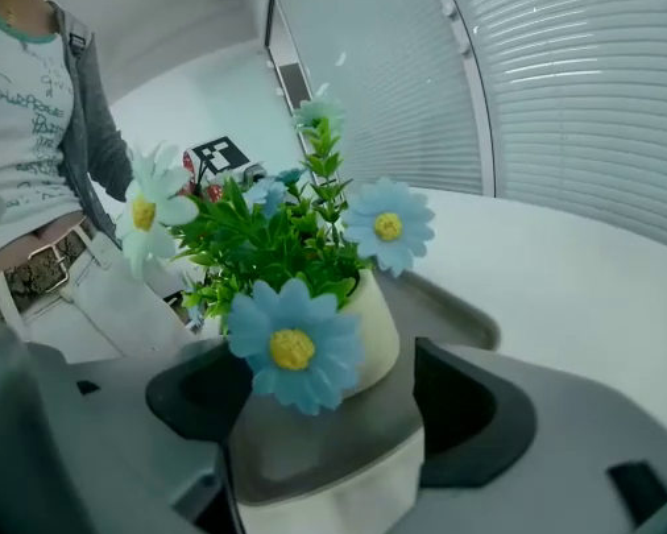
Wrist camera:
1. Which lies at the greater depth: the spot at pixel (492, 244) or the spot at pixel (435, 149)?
the spot at pixel (435, 149)
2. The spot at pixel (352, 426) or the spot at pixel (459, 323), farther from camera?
the spot at pixel (459, 323)
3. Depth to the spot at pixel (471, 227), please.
roughly 28.9cm
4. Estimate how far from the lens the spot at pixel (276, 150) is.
roughly 196.2cm
